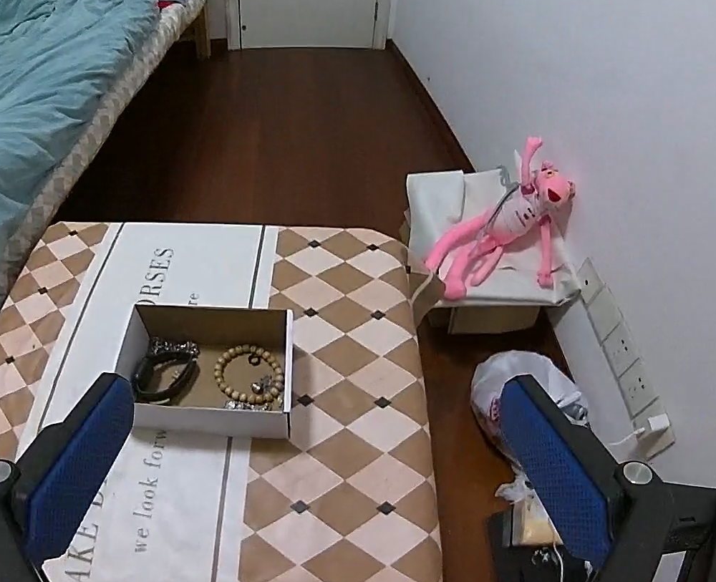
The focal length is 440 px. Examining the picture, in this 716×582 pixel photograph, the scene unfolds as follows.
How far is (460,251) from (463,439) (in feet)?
1.389

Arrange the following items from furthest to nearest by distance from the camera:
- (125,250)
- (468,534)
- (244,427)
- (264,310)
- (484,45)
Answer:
(484,45)
(468,534)
(125,250)
(264,310)
(244,427)

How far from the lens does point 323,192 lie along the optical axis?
1.433m

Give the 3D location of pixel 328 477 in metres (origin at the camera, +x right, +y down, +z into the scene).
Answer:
(-0.026, 0.189, 0.418)

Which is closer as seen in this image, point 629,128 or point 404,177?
point 629,128

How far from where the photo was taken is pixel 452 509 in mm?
815

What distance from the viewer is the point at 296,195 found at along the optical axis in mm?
1413

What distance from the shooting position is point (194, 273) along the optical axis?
22.39 inches

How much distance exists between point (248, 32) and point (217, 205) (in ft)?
4.875

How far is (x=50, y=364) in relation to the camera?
0.444 metres

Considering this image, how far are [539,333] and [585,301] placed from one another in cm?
21.1

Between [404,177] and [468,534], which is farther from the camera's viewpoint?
[404,177]

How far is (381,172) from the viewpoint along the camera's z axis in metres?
1.539

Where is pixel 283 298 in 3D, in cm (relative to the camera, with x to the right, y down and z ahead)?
(-9.5, 1.0, 55.9)

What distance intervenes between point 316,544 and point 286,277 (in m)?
0.341

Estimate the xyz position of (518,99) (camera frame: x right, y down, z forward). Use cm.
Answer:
(45.5, -51.5, 108.6)

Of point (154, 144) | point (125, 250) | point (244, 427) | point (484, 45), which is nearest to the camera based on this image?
point (244, 427)

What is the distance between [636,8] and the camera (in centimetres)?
57.5

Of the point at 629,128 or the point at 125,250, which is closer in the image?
the point at 125,250

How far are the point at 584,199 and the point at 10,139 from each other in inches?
44.70

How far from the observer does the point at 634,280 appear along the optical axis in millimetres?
727

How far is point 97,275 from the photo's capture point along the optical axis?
54.3 centimetres

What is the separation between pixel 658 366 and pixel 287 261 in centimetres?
67.5
